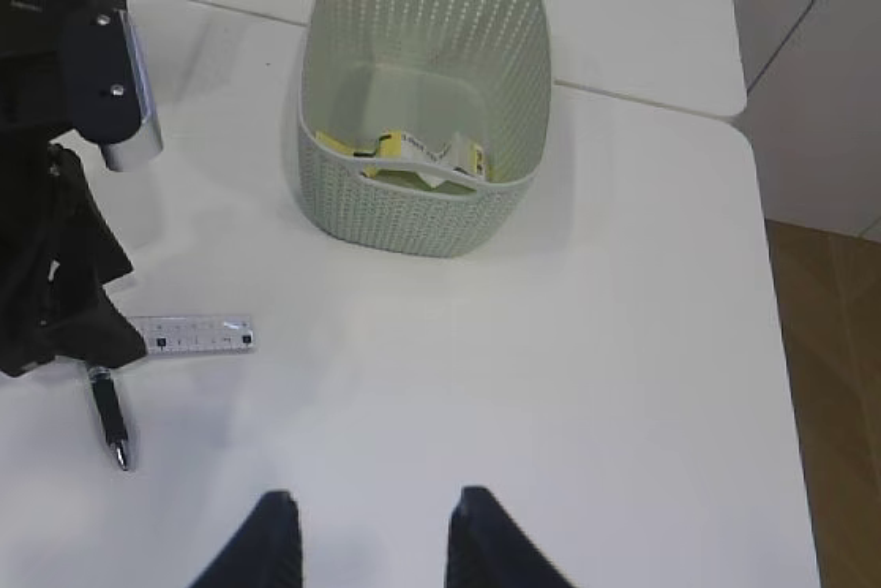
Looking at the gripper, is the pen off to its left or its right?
My answer: left.

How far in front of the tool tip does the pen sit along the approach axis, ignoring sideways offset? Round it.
Still 0.29 meters.

